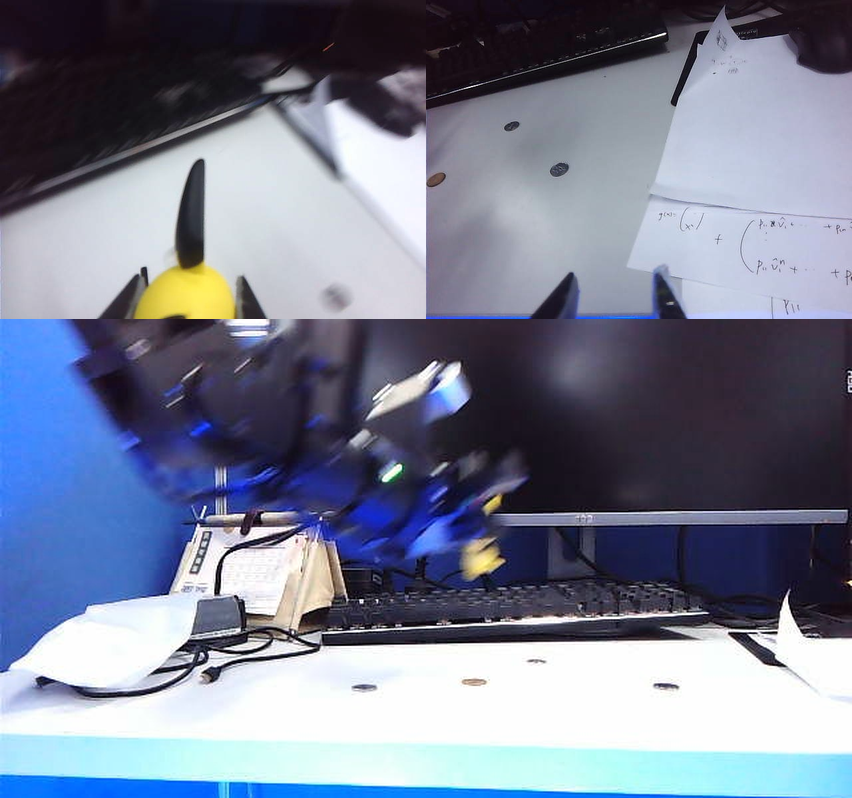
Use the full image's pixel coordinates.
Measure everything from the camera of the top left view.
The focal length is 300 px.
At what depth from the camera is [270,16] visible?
0.52 meters

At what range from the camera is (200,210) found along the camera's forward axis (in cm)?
8.5

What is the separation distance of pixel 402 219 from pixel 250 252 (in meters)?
0.17

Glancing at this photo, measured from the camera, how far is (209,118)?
337 millimetres

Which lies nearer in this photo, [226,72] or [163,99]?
[163,99]

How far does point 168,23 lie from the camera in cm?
41.9

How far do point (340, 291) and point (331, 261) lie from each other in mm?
25

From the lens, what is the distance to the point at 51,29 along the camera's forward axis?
0.35 meters

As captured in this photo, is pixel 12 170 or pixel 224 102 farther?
pixel 224 102

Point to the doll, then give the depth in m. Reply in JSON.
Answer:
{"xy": [188, 292], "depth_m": 0.080}

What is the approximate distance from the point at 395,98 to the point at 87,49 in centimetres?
43.6

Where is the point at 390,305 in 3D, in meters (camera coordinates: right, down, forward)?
(0.133, 0.112, 0.233)

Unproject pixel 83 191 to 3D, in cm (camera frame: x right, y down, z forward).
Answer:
(-11.8, 2.7, 26.5)

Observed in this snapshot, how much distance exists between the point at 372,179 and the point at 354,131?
10.1 cm

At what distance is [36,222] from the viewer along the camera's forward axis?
0.23m

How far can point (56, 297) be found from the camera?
7.70 inches

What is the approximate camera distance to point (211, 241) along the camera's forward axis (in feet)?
0.82

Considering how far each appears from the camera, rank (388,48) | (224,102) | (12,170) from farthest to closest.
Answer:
(388,48)
(224,102)
(12,170)
